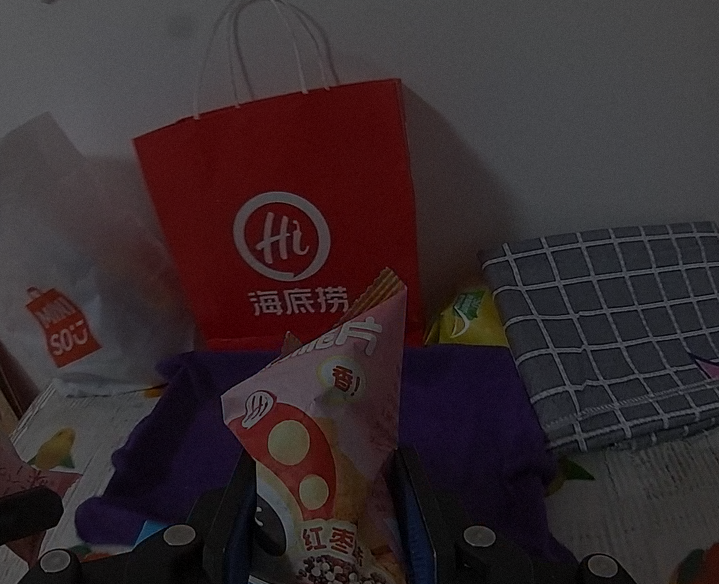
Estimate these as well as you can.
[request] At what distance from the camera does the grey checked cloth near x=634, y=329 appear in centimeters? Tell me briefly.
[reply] Maybe 35.2 cm.
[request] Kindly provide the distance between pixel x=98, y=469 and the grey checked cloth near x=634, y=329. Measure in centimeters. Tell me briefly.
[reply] roughly 55.2 cm
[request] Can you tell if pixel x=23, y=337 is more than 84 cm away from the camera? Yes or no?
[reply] no
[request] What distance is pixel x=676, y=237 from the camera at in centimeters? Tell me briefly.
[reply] Maybe 38.6 cm.
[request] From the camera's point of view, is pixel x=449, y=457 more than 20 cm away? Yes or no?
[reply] yes
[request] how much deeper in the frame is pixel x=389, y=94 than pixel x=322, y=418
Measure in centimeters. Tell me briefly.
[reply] Approximately 20.0 cm.
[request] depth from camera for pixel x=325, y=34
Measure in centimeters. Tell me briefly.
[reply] It's about 35.3 cm away.
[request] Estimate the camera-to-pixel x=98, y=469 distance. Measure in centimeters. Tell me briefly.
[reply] Around 33.0 cm.
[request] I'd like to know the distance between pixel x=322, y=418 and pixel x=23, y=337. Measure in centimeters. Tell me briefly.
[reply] It comes to 51.2 cm.
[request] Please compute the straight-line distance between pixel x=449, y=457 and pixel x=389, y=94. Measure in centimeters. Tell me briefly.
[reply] I get 28.3 cm.
